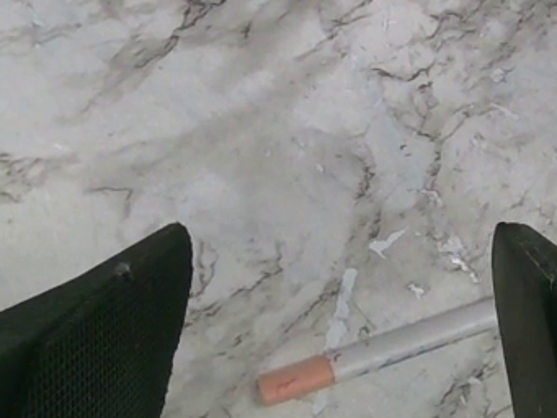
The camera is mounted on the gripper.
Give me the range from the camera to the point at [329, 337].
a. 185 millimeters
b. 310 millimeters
b
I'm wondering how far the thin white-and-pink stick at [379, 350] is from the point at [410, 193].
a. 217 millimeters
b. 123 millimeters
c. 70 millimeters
c
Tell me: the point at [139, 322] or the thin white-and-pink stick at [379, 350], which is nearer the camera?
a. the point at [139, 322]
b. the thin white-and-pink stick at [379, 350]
a
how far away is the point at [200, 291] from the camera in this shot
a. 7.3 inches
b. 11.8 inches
b
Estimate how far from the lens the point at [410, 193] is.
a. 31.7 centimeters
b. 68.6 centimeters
a
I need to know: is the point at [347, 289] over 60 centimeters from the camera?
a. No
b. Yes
a
